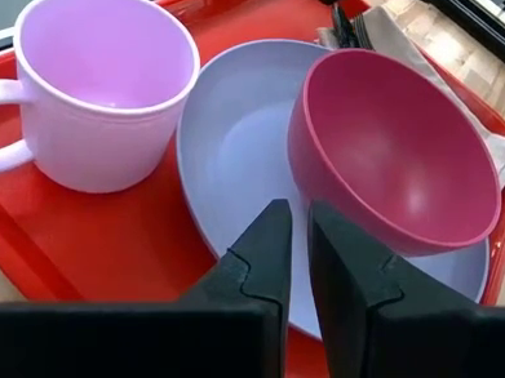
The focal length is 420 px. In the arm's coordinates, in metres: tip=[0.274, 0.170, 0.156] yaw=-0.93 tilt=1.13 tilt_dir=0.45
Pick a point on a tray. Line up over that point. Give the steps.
Tray: at (83, 247)
Where the gripper would land: (173, 376)
Offset right in the picture ≈ -0.063 m
Offset up in the picture ≈ 0.058 m
Picture right, in the arm's axes = (cos(yaw), sin(yaw)) = (cos(-0.93), sin(-0.93)) = (0.598, -0.802)
Picture up, in the arm's axes = (-sin(yaw), cos(yaw)) = (0.802, 0.598)
Move = offset right × picture right + offset up × picture up = -0.063 × (0.598, -0.802) + 0.058 × (0.802, 0.598) = (0.009, 0.085) m
Goal = tip + move = (0.274, 0.170) + (0.009, 0.085) = (0.283, 0.255) m
Length of the move = √(0.009² + 0.085²) = 0.085 m
Lined up to begin with (within 0.02 m)? 0.085 ≥ 0.02, so no
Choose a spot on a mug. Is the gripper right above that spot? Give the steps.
Mug: at (105, 48)
Where the gripper would land: (173, 376)
Offset right in the picture ≈ -0.081 m
Offset up in the picture ≈ 0.151 m
Picture right, in the arm's axes = (cos(yaw), sin(yaw)) = (cos(-0.93), sin(-0.93)) = (0.598, -0.802)
Picture up, in the arm's axes = (-sin(yaw), cos(yaw)) = (0.802, 0.598)
Move = offset right × picture right + offset up × picture up = -0.081 × (0.598, -0.802) + 0.151 × (0.802, 0.598) = (0.073, 0.155) m
Goal = tip + move = (0.274, 0.170) + (0.073, 0.155) = (0.347, 0.325) m
Length of the move = √(0.073² + 0.155²) = 0.171 m
Lined up (within 0.02 m)? 0.171 ≥ 0.02, so no
